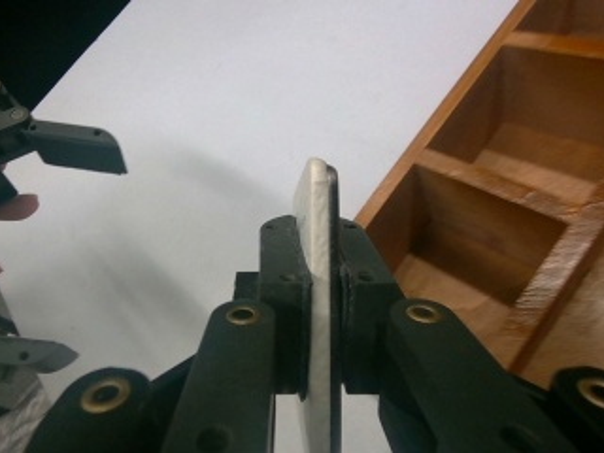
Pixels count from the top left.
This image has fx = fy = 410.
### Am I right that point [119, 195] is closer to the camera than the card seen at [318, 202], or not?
No.

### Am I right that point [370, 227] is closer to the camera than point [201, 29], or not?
Yes.

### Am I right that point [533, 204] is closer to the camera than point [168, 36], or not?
Yes.

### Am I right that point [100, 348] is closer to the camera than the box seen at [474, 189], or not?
No.

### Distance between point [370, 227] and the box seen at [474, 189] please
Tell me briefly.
Measured point to point, point [370, 227] and the box seen at [474, 189] are 39 mm apart.

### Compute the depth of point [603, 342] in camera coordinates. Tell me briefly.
The depth of point [603, 342] is 155 mm.

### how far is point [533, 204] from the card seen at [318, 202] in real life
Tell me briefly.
The distance of the card seen at [318, 202] from point [533, 204] is about 90 mm.

